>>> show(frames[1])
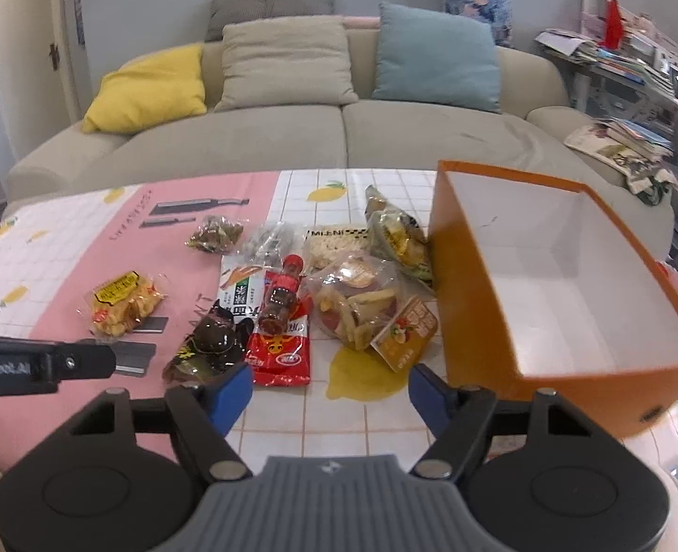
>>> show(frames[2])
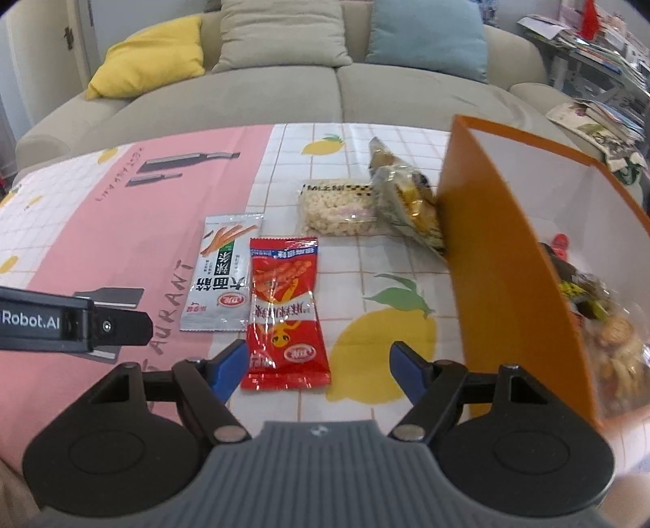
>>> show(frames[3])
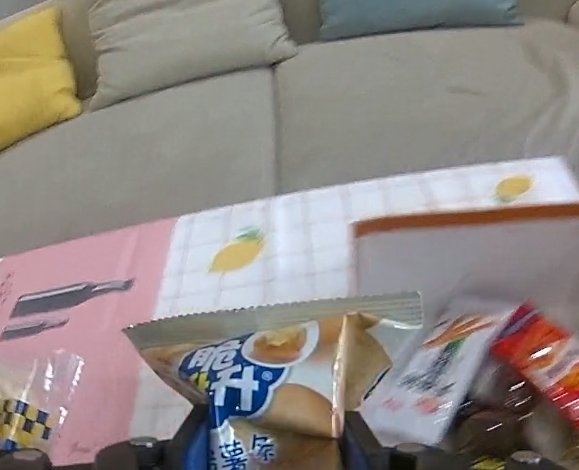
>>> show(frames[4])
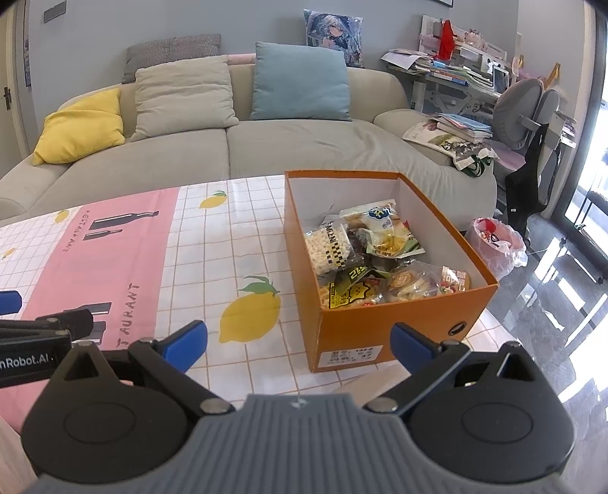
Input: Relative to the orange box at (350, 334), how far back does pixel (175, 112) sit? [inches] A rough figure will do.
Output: 27 in
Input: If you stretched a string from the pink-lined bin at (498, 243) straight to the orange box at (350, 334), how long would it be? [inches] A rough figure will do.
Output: 36 in
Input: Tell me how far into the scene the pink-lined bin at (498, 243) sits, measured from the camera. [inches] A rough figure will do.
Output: 34 in
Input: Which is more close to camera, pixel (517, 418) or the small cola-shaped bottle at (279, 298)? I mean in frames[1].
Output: pixel (517, 418)
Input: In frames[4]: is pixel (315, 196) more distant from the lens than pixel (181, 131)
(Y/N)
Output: N
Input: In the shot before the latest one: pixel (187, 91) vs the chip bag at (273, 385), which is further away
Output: pixel (187, 91)
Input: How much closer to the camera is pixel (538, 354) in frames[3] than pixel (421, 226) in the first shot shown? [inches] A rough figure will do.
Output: 5 in
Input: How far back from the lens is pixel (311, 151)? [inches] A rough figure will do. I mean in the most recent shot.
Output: 32 in
